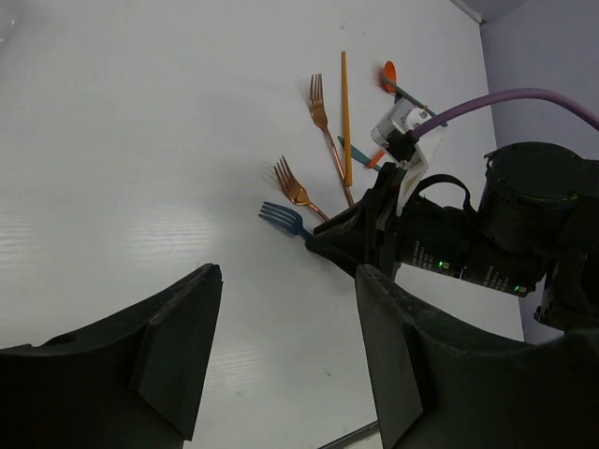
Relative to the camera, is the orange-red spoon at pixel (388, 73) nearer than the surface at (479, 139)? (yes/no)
yes
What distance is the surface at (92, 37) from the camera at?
28.6 cm
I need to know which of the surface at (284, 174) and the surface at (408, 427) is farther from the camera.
the surface at (284, 174)
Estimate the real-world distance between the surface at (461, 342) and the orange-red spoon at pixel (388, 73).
53.1 cm
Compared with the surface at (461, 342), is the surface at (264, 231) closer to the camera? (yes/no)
no
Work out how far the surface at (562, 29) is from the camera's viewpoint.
73.3 cm
